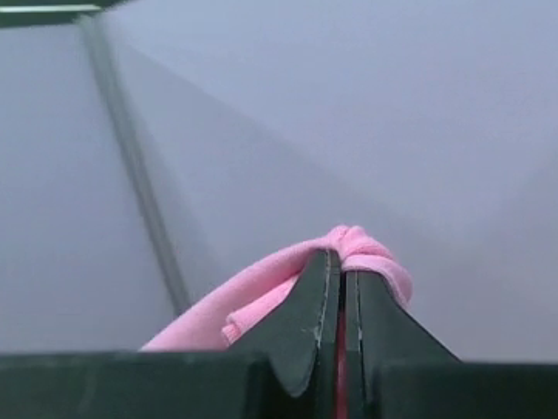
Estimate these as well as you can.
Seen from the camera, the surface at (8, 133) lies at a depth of 1.067 meters.
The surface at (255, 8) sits 1.006 meters from the camera.
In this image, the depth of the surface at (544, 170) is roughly 0.804 meters.
